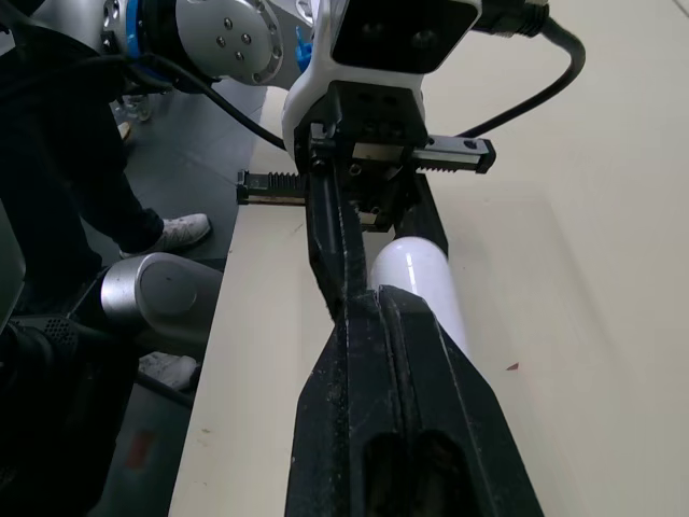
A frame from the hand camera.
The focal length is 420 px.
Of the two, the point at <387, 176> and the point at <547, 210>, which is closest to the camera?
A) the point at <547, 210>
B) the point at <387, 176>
B) the point at <387, 176>
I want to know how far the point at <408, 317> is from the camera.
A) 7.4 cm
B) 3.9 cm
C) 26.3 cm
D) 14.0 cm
A) 7.4 cm
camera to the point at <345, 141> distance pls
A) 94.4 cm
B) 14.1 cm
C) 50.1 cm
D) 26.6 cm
B) 14.1 cm
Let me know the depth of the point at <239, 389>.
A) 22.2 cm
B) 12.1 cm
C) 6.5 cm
A) 22.2 cm
